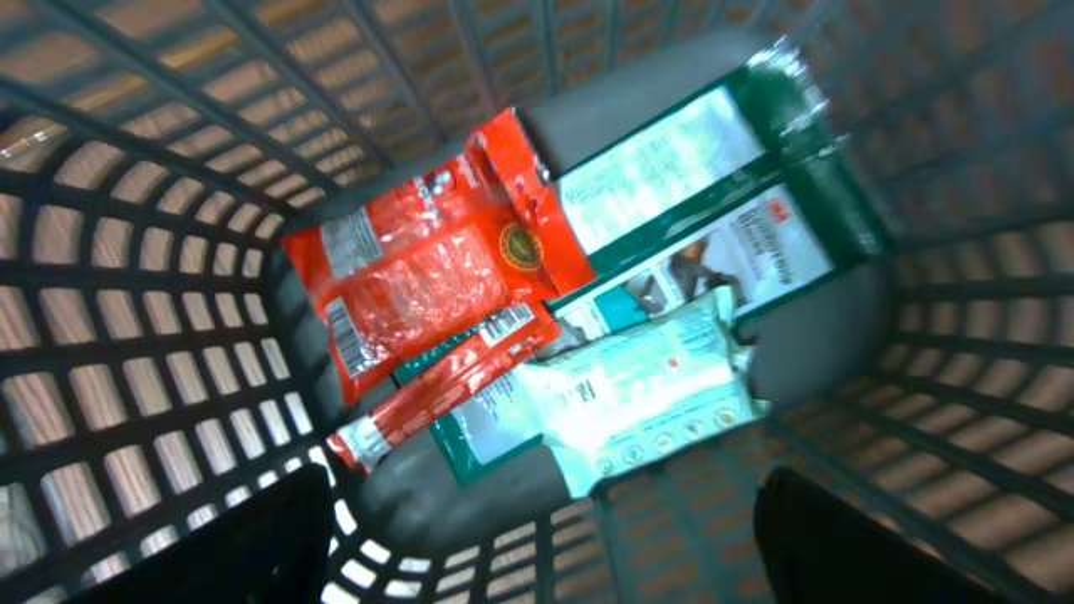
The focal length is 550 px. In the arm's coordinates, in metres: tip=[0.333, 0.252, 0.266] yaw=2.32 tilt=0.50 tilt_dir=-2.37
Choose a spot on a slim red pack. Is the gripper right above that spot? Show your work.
Slim red pack: at (521, 329)
Spot straight below the gripper: (543, 375)
Error right in the picture ≈ -0.014 m
Error up in the picture ≈ 0.026 m
Picture right, in the arm's axes = (cos(yaw), sin(yaw)) = (cos(2.32), sin(2.32)) = (-0.681, 0.732)
Picture up, in the arm's axes = (-sin(yaw), cos(yaw)) = (-0.732, -0.681)
Move = error right × picture right + error up × picture up = -0.014 × (-0.681, 0.732) + 0.026 × (-0.732, -0.681) = (-0.009, -0.028) m
Goal = tip + move = (0.333, 0.252) + (-0.009, -0.028) = (0.324, 0.224) m
Length of the move = √((-0.009)² + (-0.028)²) = 0.029 m
Lined up (within 0.02 m)? 0.029 ≥ 0.02, so no
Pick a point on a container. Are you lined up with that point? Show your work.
Container: at (213, 118)
Spot straight below the gripper: (543, 375)
Error right in the picture ≈ -0.137 m
Error up in the picture ≈ 0.112 m
Picture right, in the arm's axes = (cos(yaw), sin(yaw)) = (cos(2.32), sin(2.32)) = (-0.681, 0.732)
Picture up, in the arm's axes = (-sin(yaw), cos(yaw)) = (-0.732, -0.681)
Move = error right × picture right + error up × picture up = -0.137 × (-0.681, 0.732) + 0.112 × (-0.732, -0.681) = (0.011, -0.177) m
Goal = tip + move = (0.333, 0.252) + (0.011, -0.177) = (0.344, 0.075) m
Length of the move = √(0.011² + (-0.177)²) = 0.177 m
Lined up (within 0.02 m)? 0.177 ≥ 0.02, so no
